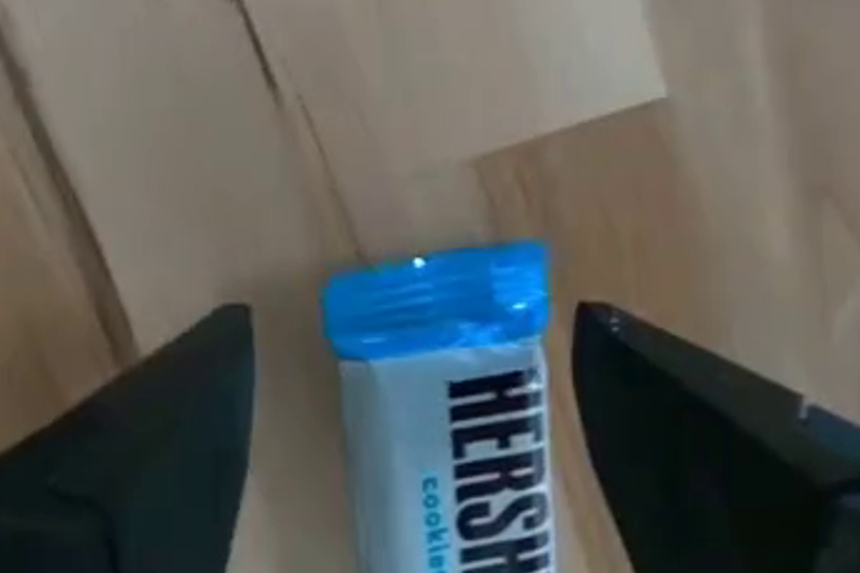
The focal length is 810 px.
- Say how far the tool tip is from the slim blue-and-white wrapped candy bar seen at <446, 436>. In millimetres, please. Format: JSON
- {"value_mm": 16}
